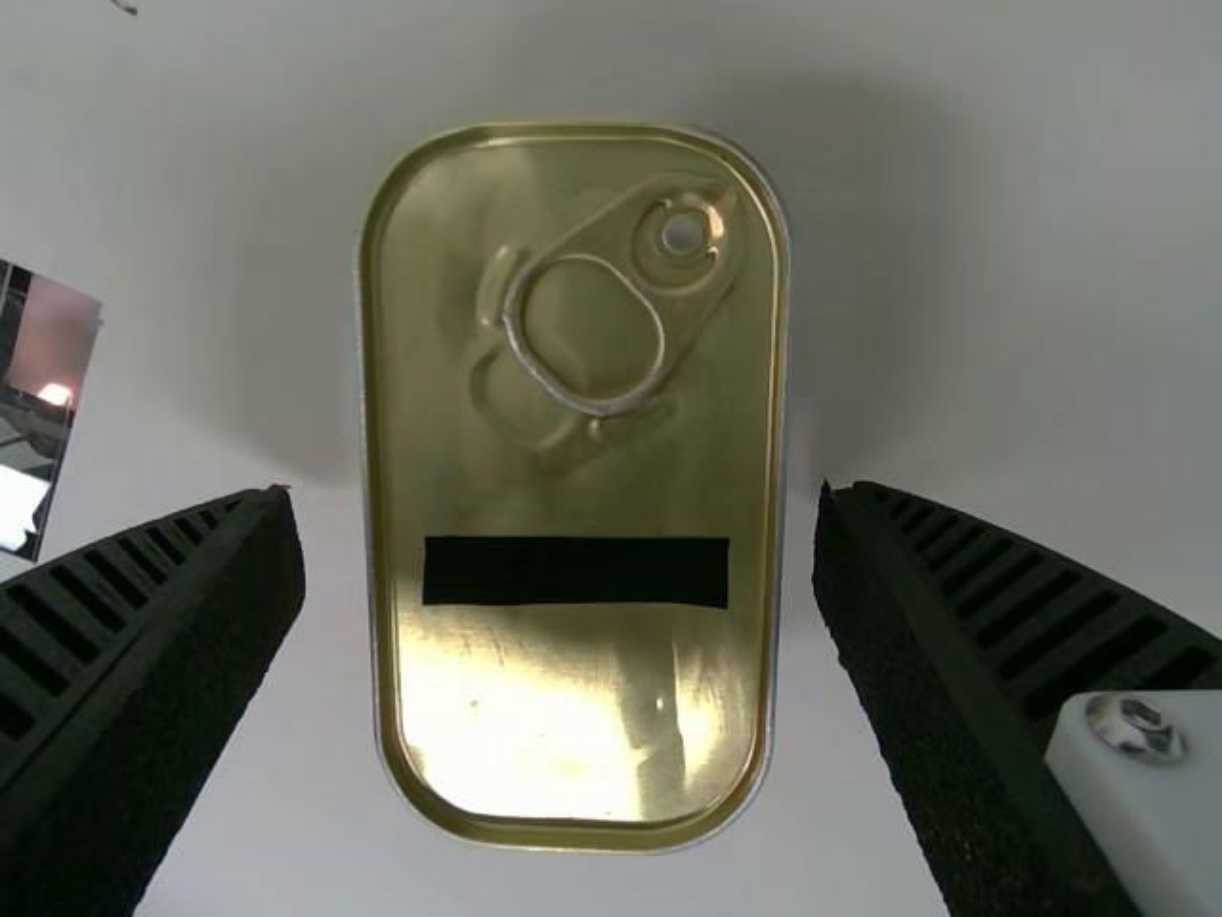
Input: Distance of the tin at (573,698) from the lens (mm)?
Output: Roughly 114 mm.
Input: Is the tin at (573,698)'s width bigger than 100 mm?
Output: No.
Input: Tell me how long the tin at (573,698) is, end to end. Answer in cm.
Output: Roughly 10.9 cm.
